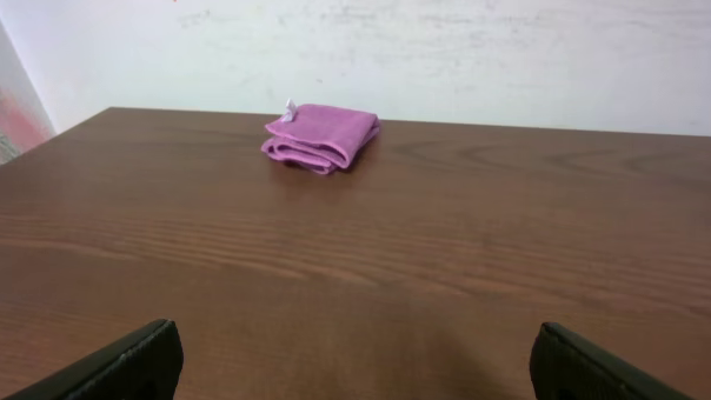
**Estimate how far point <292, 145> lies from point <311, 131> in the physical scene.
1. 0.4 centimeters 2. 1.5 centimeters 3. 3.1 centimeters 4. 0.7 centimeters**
3

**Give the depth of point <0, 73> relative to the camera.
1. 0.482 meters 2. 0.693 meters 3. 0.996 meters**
2

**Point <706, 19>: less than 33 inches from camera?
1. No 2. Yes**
2

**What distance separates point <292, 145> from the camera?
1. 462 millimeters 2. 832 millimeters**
1

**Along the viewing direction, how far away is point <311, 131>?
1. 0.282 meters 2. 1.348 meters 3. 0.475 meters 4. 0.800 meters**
3

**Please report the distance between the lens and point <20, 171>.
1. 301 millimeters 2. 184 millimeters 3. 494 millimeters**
3

